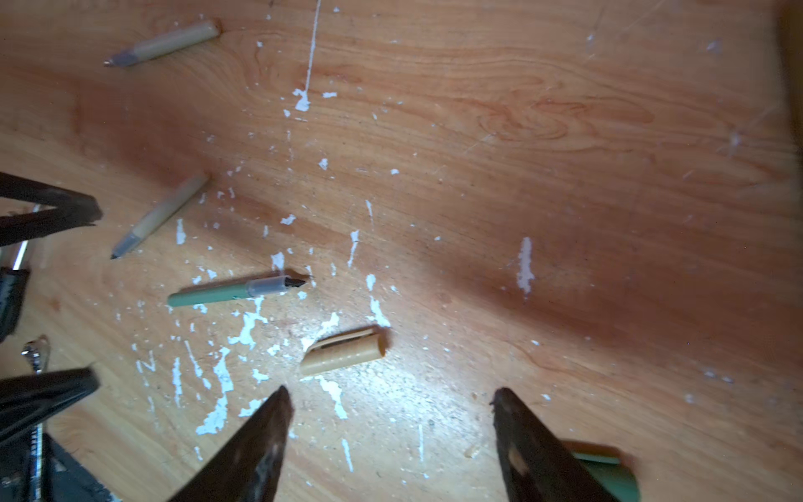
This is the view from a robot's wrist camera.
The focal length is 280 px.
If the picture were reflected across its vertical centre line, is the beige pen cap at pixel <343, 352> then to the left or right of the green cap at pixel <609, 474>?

right

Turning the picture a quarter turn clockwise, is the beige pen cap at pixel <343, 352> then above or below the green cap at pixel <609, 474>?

above

